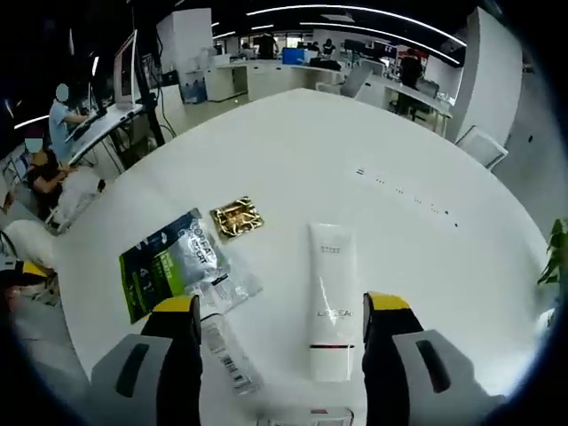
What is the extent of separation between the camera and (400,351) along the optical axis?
0.153 ft

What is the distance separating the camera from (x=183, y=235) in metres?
0.235

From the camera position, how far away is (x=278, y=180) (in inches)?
12.31

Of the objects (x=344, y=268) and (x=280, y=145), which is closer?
(x=344, y=268)

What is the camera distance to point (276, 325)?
0.169 metres

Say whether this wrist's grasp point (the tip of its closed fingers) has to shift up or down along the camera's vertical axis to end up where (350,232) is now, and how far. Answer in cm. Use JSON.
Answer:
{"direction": "up", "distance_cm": 3.0}

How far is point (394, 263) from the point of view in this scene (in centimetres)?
20.9

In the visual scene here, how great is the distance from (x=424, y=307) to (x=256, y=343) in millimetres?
207

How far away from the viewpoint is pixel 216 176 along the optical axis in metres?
0.325

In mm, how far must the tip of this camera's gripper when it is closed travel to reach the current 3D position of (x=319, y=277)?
73

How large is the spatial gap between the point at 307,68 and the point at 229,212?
2.555 metres

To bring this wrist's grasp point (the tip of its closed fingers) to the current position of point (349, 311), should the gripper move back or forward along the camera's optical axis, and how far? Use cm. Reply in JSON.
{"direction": "forward", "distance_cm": 2.4}

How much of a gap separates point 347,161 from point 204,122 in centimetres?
45.0

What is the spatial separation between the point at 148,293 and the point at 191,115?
3.221m

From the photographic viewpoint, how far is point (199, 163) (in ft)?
1.167

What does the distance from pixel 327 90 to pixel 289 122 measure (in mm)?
1819

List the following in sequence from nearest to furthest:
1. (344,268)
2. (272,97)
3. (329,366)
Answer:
(329,366) → (344,268) → (272,97)

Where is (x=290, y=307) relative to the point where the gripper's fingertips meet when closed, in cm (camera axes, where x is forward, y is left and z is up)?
(5.4, 0.1, -4.4)

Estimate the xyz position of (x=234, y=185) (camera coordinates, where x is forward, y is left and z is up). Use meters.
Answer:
(0.306, 0.078, 0.047)

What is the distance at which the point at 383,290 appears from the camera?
187 millimetres

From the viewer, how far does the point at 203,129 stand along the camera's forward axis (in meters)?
0.480

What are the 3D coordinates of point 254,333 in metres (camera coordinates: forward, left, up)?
(0.162, 0.027, -0.122)

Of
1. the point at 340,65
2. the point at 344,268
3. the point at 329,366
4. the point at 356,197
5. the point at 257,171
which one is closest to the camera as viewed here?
the point at 329,366

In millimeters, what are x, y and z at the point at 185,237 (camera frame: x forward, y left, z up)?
(233, 132, -32)

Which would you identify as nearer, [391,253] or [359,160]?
[391,253]

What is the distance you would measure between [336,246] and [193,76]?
418.9cm

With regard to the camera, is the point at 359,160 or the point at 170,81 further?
the point at 170,81
